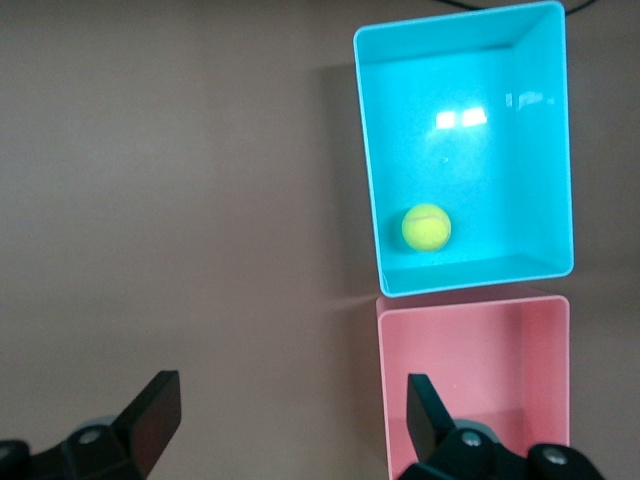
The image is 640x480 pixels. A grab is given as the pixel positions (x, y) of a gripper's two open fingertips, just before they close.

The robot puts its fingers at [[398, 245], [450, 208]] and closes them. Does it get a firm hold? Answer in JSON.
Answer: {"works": true}

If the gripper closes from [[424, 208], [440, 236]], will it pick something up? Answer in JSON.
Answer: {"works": false, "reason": "too_narrow"}

